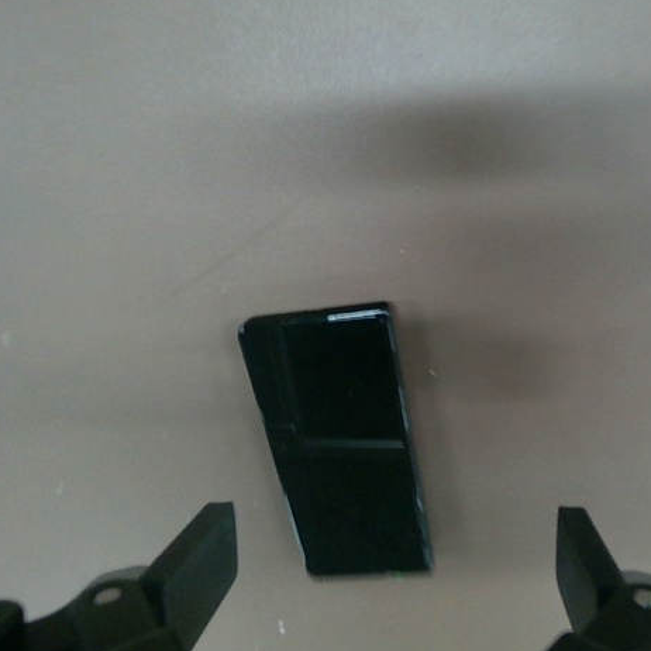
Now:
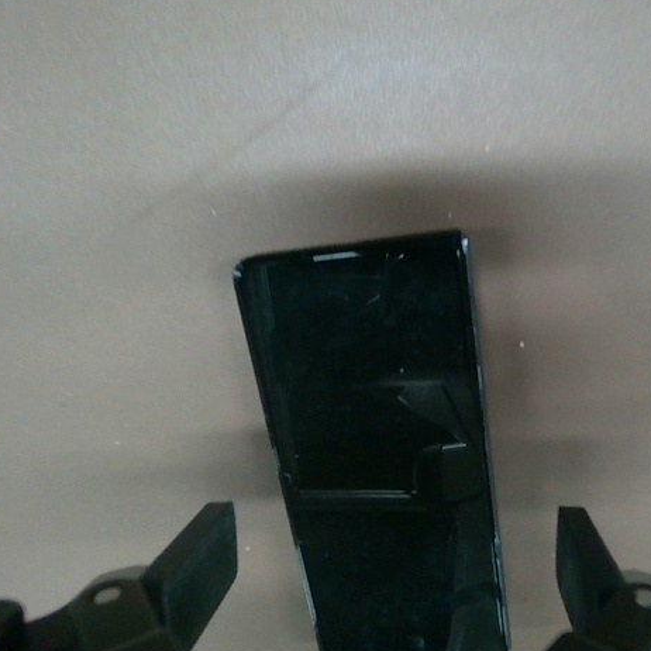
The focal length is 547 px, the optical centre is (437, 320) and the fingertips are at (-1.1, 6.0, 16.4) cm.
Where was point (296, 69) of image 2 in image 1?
[273, 204]
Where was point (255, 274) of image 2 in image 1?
[253, 334]
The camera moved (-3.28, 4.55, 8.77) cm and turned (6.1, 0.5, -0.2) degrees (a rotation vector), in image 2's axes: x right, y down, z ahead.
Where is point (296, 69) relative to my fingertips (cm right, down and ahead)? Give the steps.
Match in image 1: (273, 204)
Lens distortion: small
Without the rotation = (273, 204) rotated by (-6.1, -0.5, 0.2) degrees = (271, 263)
Disparity in y = 263 - 69 = 194 px
Pixels from centre = 263 - 320 = -57 px
Depth = (focal length · move down - pixels from centre · move ahead) / disparity = (547 · 4.55 - (-57) · 8.77) / 194 = (2488.85 - (-499.89)) / 194 = 2988.74 / 194 = 15.4 cm
Right of the camera = (x - centre x) · depth / focal length = (296 - 437) · 15.4 / 547 = -4.0 cm
Down from the camera = (y - centre y) · depth / focal length = (69 - 320) · 15.4 / 547 = -7.1 cm
Offset = (right, down, depth) - fingertips = (-4.0, -7.1, 15.4) - (-1.1, 6.0, 16.4) = (-2.9, -13.1, -1.0) cm
Is that point where the fingertips would close? no
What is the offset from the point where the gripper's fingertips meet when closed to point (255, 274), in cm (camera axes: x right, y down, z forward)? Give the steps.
Match in image 1: (253, 334)
Lens distortion: small
Without the rotation = (253, 334) rotated by (-6.1, -0.5, 0.2) degrees = (246, 392)
Disparity in y = 392 - 274 = 118 px
Pixels from centre = 392 - 320 = 72 px
Depth = (focal length · move down - pixels from centre · move ahead) / disparity = (547 · 4.55 - 72 · 8.77) / 118 = (2488.85 - 631.44) / 118 = 1857.41 / 118 = 15.7 cm
Right of the camera = (x - centre x) · depth / focal length = (255 - 437) · 15.7 / 547 = -5.2 cm
Down from the camera = (y - centre y) · depth / focal length = (274 - 320) · 15.7 / 547 = -1.3 cm
Offset = (right, down, depth) - fingertips = (-5.2, -1.3, 15.7) - (-1.1, 6.0, 16.4) = (-4.1, -7.3, -0.7) cm
Is that point where the fingertips would close? no
